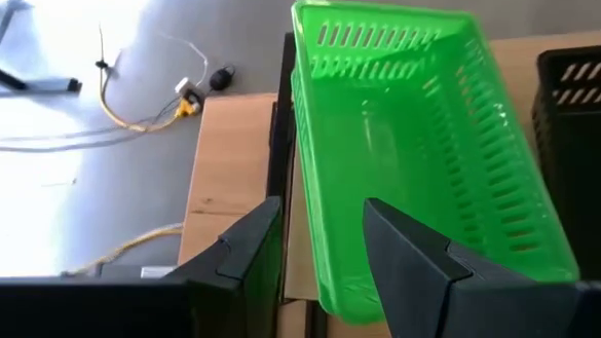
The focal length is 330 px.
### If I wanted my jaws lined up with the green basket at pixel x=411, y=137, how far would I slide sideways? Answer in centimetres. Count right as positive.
7.0

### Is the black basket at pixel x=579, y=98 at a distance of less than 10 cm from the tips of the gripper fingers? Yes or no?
No.

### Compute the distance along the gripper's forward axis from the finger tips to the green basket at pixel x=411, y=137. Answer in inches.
5.2

